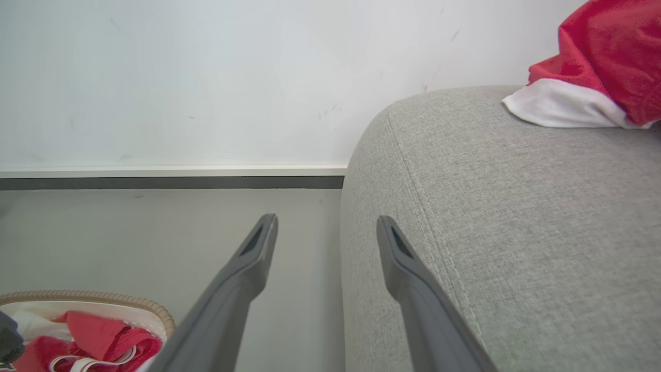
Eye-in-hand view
From the camera's point of view, which is nearer: the spot at column 469, row 315 or the spot at column 172, row 240? the spot at column 469, row 315
quick q: the dark baseboard at column 170, row 181 under 30 centimetres from the cam? Return a boolean. false
In the actual world, the dark baseboard at column 170, row 181 is how far from the spot at column 483, row 107? 69.5 centimetres
Is the camera more than 40 centimetres away from the spot at column 483, row 107? Return a boolean. false
what depth is the spot at column 456, row 235 at 13.6 centimetres
Which is closer to where the photo was taken from, the spot at column 376, row 137 or the spot at column 539, row 51? the spot at column 376, row 137
How far is the spot at column 299, row 233 from the spot at column 172, row 240? 27.5 centimetres
